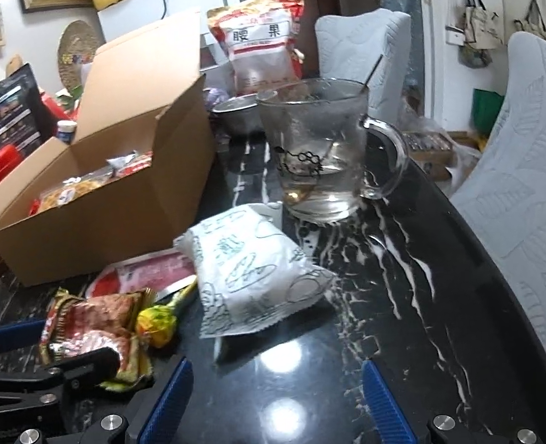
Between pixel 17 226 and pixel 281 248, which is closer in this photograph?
pixel 281 248

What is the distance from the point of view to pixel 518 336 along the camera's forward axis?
0.141 m

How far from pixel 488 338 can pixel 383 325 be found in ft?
0.236

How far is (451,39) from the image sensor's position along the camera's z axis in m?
1.412

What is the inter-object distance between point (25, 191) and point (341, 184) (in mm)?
383

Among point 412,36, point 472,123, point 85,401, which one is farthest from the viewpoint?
point 472,123

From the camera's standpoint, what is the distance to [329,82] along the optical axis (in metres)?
0.249

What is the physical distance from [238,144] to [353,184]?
10.20 inches

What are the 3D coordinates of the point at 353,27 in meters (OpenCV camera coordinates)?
(0.212, -0.544, 0.701)

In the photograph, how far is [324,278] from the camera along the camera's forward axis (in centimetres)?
18.0

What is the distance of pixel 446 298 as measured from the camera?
0.178 metres

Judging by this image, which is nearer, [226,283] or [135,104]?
[226,283]

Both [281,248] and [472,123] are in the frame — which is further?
[472,123]

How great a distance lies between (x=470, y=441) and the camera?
0.053m

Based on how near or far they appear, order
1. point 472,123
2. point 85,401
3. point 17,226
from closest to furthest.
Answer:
point 85,401 < point 17,226 < point 472,123

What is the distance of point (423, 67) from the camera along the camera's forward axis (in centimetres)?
161.7

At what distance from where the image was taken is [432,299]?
180 mm

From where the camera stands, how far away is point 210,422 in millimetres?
139

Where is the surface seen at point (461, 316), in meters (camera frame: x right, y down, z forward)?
(0.122, 0.056, 0.164)

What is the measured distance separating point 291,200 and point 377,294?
11.0cm

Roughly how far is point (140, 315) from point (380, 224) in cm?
19.9

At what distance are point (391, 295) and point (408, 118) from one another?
6.468 feet

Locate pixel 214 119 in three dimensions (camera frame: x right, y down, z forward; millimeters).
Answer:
(-91, -163, 461)
